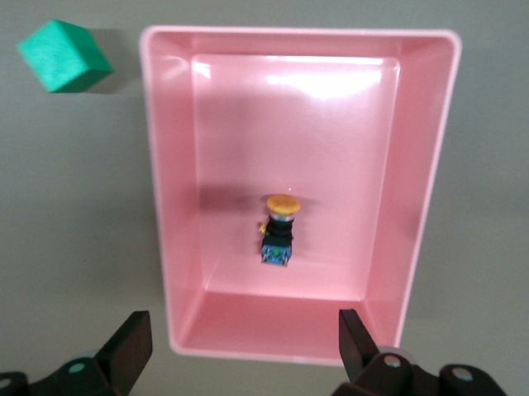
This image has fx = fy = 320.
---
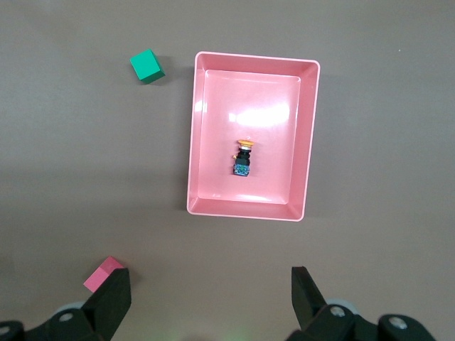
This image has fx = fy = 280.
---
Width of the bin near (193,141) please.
248 millimetres

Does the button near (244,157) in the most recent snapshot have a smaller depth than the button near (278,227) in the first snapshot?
no

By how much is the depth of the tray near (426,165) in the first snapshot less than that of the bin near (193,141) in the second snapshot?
292 millimetres

